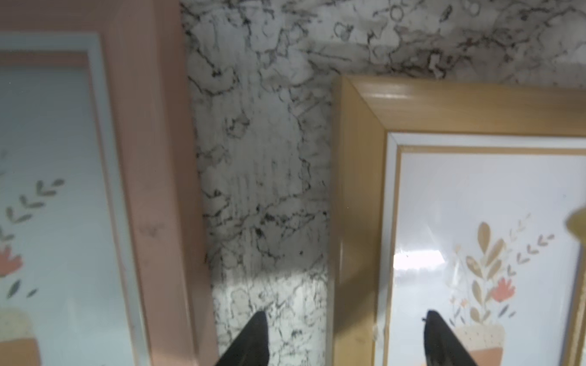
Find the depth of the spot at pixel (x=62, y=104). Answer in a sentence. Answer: The camera sees the spot at pixel (x=62, y=104) at a depth of 98 mm.
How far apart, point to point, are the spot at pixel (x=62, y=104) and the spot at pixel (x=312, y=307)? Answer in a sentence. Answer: Taking depth into account, the spot at pixel (x=62, y=104) and the spot at pixel (x=312, y=307) are 113 mm apart.
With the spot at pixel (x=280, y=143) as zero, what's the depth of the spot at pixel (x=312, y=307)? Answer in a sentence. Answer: Behind the spot at pixel (x=280, y=143), at a greater camera distance, sits the spot at pixel (x=312, y=307), by 21 mm.
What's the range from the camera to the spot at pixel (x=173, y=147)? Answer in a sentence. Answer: The distance between the lens and the spot at pixel (x=173, y=147) is 98 mm.
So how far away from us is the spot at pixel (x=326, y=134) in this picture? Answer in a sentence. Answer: The spot at pixel (x=326, y=134) has a depth from the camera of 110 mm.
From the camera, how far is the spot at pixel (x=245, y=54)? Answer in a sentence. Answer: Along the camera's viewing axis, the spot at pixel (x=245, y=54) is 103 mm out.
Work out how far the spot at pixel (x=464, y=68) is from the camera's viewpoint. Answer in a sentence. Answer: The range from the camera to the spot at pixel (x=464, y=68) is 102 mm.
